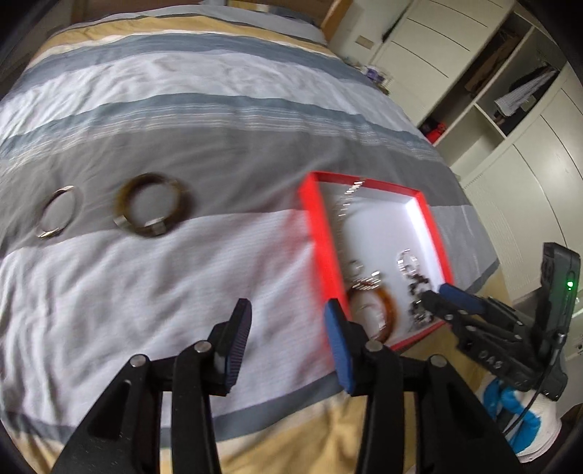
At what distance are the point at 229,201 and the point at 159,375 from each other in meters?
0.19

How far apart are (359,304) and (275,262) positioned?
0.10 m

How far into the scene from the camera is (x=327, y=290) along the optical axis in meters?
0.22

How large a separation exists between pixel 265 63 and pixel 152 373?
694mm

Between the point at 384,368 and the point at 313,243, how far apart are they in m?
0.18

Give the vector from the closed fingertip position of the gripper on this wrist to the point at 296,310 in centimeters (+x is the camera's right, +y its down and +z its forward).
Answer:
(0.7, 2.6, 7.3)

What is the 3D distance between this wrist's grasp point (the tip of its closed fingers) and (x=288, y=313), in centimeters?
7.5

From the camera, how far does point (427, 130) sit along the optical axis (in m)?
1.26

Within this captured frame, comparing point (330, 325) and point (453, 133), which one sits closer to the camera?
point (330, 325)

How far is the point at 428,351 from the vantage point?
0.780 feet

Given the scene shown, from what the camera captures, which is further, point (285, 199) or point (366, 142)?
point (366, 142)

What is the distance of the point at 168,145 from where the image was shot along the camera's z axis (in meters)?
0.23

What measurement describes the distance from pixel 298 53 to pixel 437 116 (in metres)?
1.29

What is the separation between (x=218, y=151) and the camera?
255 mm

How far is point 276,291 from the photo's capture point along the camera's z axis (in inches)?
8.11

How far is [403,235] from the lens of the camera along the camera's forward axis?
307mm

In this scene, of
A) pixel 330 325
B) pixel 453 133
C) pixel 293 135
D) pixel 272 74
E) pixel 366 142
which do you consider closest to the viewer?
pixel 330 325

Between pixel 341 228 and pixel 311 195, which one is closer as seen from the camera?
pixel 311 195

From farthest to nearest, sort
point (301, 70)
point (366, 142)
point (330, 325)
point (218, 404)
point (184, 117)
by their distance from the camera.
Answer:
point (301, 70), point (366, 142), point (184, 117), point (218, 404), point (330, 325)

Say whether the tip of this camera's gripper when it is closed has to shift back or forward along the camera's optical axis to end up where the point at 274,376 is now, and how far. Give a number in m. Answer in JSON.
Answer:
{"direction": "forward", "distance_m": 0.037}

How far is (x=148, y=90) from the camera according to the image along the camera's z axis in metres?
0.27

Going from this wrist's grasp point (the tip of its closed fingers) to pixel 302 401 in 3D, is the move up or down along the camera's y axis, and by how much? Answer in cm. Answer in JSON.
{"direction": "down", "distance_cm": 10.3}

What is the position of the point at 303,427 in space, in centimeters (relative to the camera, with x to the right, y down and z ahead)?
(1.3, 16.1, 15.1)

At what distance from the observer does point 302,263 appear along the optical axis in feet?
0.75

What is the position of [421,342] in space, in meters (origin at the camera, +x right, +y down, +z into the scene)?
(0.177, 0.128, 0.240)

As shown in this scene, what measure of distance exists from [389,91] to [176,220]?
1.87 meters

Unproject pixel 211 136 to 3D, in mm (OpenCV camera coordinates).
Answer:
(-104, -148, 265)
